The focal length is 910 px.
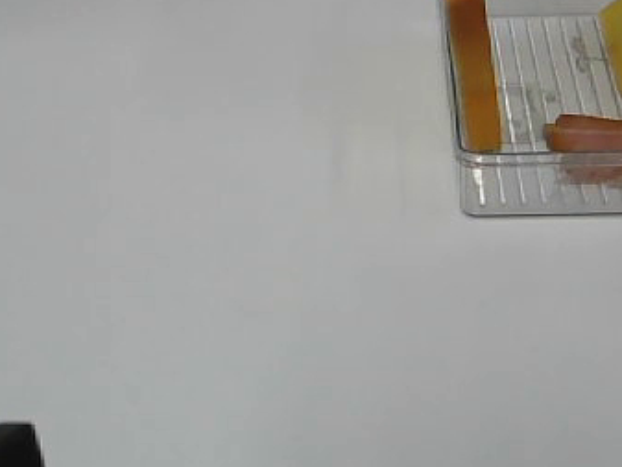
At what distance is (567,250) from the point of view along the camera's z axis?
45.9 cm

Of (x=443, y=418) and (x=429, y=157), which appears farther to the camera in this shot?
(x=429, y=157)

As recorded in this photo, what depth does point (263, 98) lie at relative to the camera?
54.7 centimetres

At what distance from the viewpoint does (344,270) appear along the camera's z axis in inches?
18.00

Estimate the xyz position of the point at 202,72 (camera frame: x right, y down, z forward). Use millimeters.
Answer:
(-66, -98, 564)

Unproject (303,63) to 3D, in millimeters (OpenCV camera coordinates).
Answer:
(-4, -105, 567)

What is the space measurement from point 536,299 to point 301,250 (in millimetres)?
121

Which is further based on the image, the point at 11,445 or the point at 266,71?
the point at 266,71

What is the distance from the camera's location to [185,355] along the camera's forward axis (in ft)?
1.40

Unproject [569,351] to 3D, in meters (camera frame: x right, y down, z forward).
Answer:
(0.121, 0.055, 0.417)

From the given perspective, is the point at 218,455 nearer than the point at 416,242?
Yes

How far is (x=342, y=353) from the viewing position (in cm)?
42.3

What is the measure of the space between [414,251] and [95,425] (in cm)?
17.3

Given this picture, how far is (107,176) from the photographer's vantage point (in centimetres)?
50.9

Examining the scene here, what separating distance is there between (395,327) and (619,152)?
143 mm

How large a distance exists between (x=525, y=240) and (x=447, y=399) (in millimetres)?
105

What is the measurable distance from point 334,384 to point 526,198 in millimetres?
147

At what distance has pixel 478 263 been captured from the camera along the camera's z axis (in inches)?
17.93

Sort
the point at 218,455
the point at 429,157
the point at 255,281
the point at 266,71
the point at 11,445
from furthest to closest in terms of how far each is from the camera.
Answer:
the point at 266,71 → the point at 429,157 → the point at 255,281 → the point at 218,455 → the point at 11,445

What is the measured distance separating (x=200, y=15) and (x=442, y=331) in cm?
28.8

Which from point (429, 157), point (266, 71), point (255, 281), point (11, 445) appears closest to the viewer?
point (11, 445)

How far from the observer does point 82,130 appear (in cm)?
53.4

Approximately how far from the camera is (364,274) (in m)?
0.46
